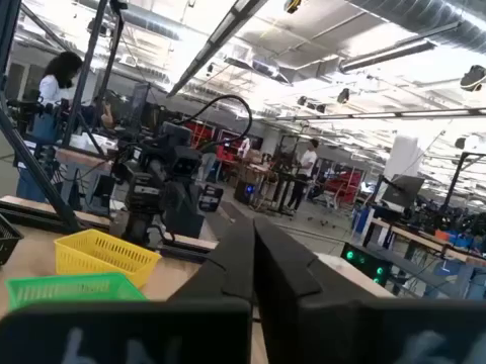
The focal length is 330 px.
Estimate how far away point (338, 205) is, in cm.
465.9
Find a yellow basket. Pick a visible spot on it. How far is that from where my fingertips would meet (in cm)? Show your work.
Where the fingertips would meet: pixel (255, 235), depth ≈ 10.9 cm
Yellow basket: pixel (108, 248), depth ≈ 62.6 cm
Ahead = object depth - fingertip depth = 62.6 - 10.9 = 51.7 cm
Right of the fingertips ≈ -23.2 cm
Down from the fingertips ≈ 11.3 cm
Straight-line distance = √(ahead² + right² + down²) = √(51.7² + (-23.2)² + 11.3²) = 57.8 cm
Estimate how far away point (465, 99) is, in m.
3.871
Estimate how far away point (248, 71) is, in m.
4.717
